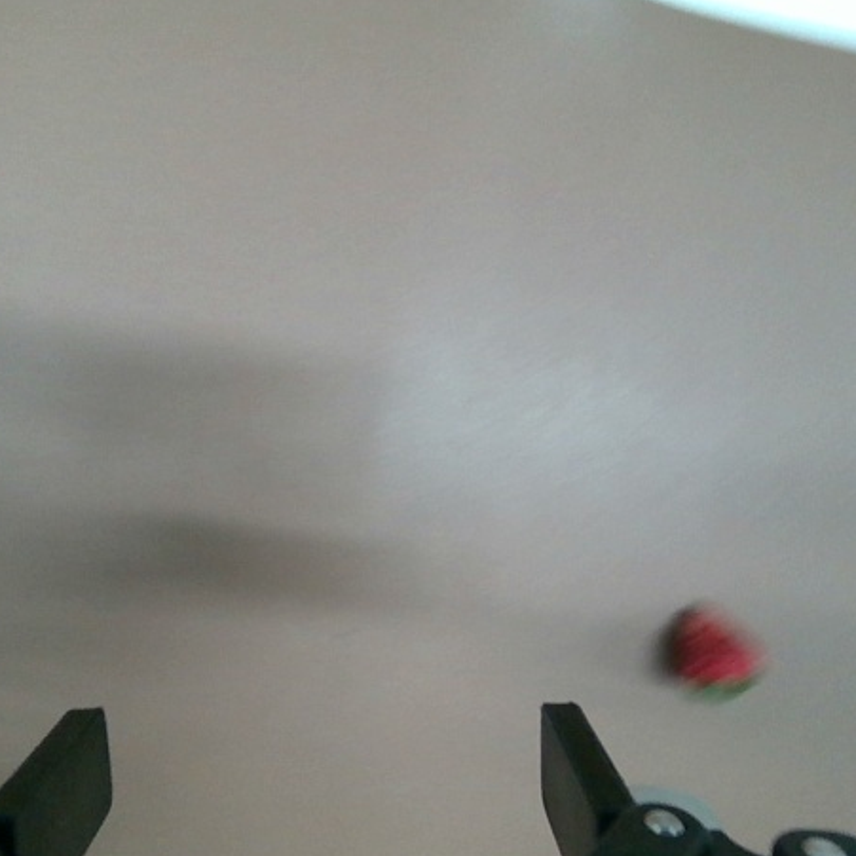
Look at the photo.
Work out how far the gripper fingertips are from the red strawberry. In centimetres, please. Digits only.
20.6

